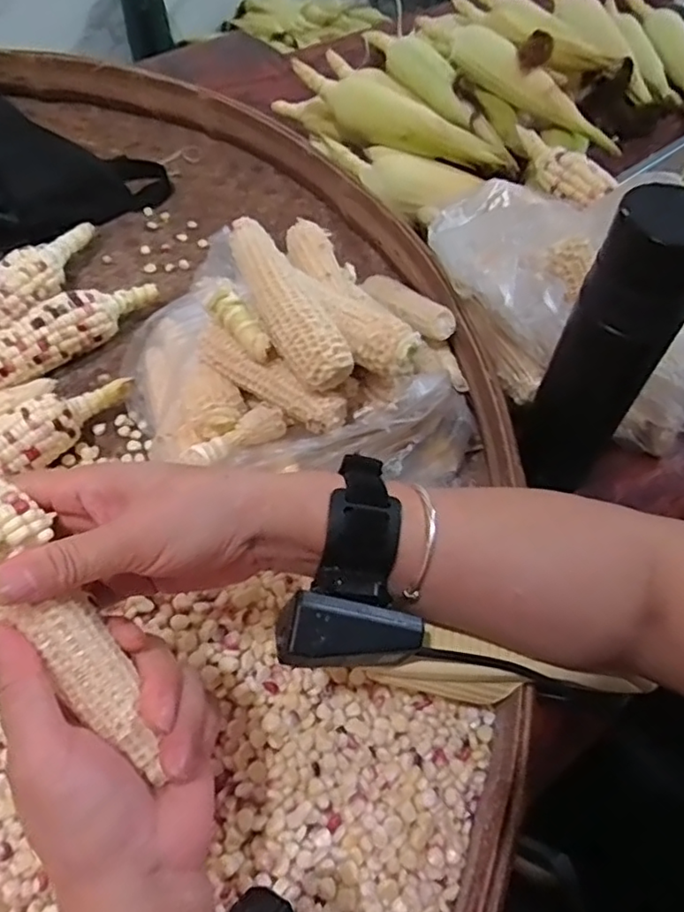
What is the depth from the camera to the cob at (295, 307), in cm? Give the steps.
Opposite edges: (231, 225), (343, 382)
Physical span across the view ≈ 12.9 cm
Span in the image = √((343 - 231)² + (382 - 225)²) = 193 px
Focal length ≈ 610 px
Depth = focal length × physical span / span in the image = 610 × 12.9 / 193 = 40.8 cm
